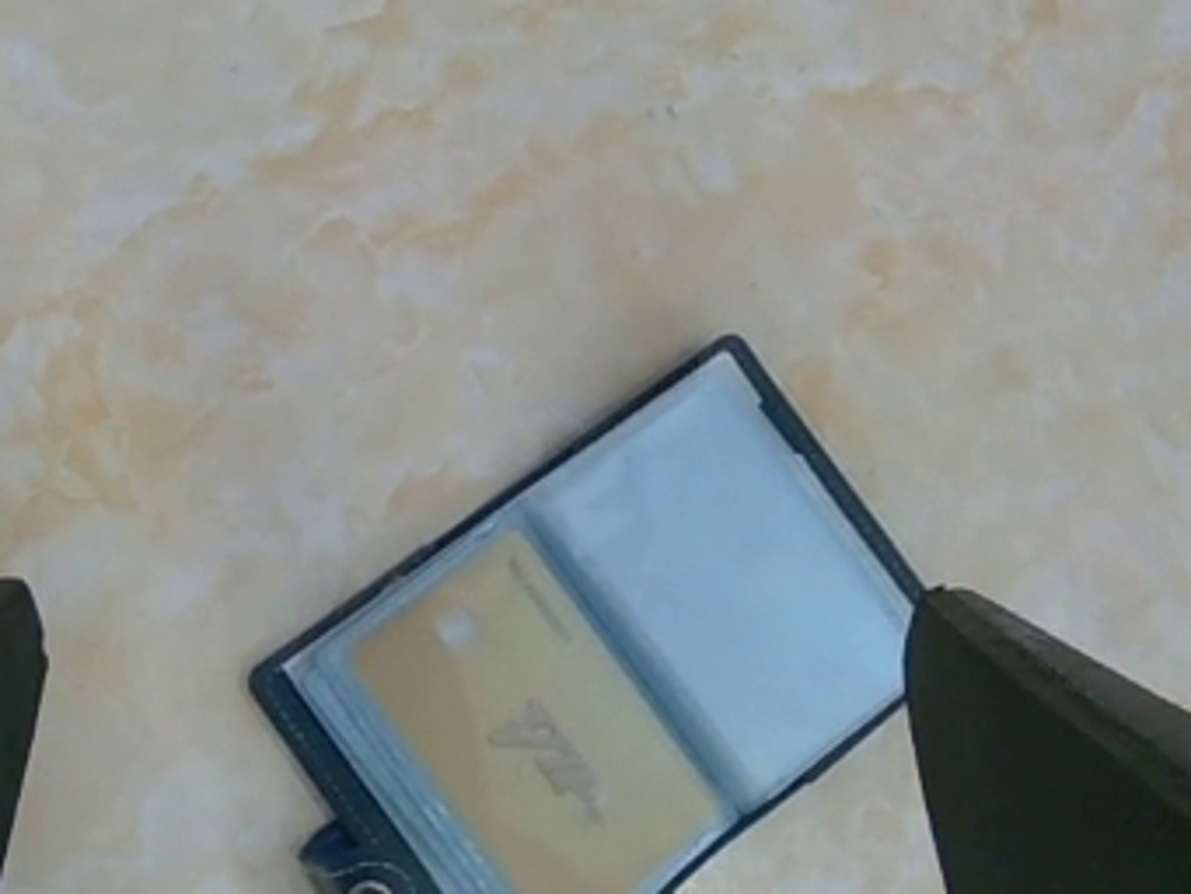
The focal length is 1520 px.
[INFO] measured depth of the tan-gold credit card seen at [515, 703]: 14.1 in
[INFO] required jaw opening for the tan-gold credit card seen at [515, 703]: 2.1 in
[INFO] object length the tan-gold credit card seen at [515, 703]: 3.4 in
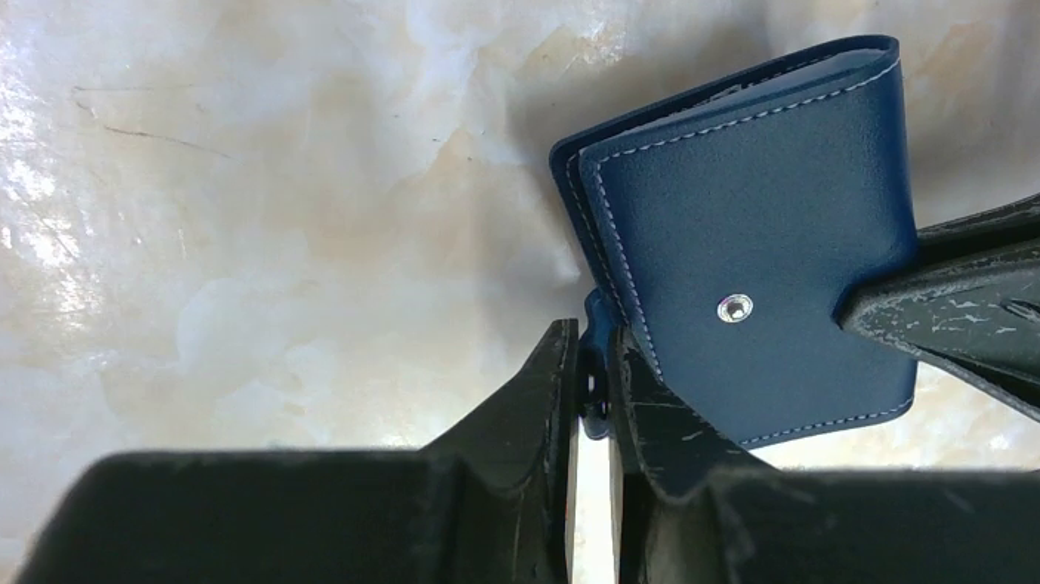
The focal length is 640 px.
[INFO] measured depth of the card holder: 5.5 in
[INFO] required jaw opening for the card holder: 2.9 in
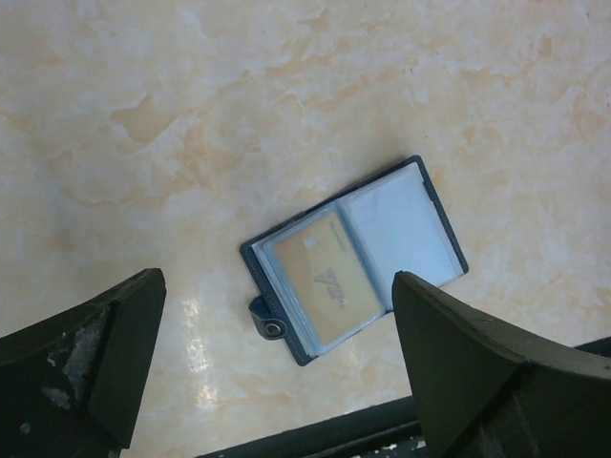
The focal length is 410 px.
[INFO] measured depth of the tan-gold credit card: 11.9 in
